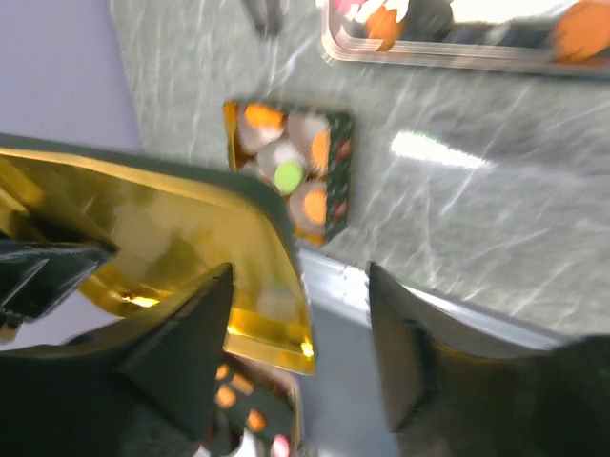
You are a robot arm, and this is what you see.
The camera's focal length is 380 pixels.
Operator: Placing cropped thumbnails of the green lid and the orange disc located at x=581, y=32 side by side in their original left-to-right order, which would be at the right end, the orange disc or the green lid?
Robot: The orange disc
Operator: Which direction should a lid resting on the orange disc be shifted in the image to cover the green lid instead, left or right?
Robot: Left
Operator: With fake shallow focus locked on the nearest part of the scene, which of the green lid or the orange disc would look softer?
Robot: The green lid
